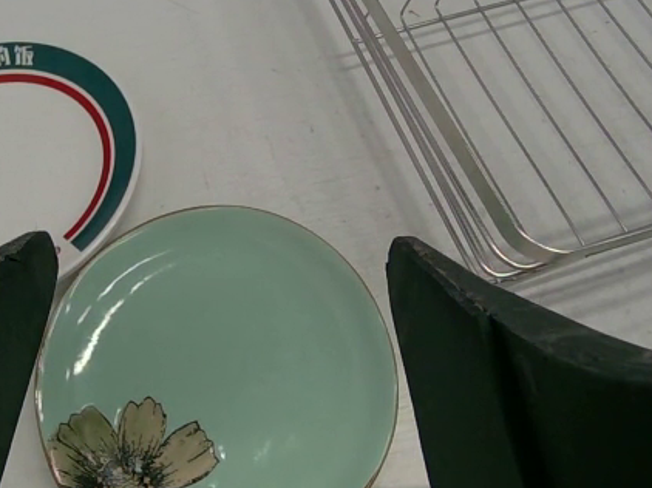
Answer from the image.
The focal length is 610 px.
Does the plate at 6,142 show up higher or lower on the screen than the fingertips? higher
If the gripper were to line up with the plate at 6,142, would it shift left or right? left
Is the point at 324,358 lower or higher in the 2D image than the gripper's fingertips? lower
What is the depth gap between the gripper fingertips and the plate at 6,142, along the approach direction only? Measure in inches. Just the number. 8.1
